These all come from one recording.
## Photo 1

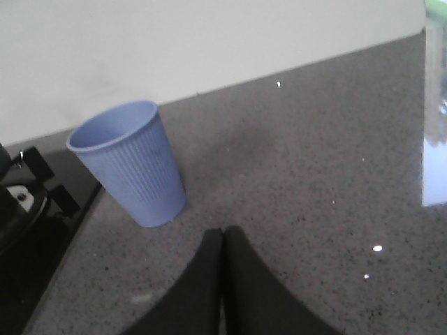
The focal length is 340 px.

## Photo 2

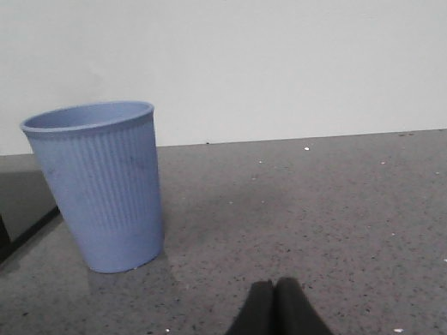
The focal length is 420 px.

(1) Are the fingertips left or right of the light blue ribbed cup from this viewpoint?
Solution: Right.
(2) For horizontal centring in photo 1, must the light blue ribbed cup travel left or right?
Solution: Right.
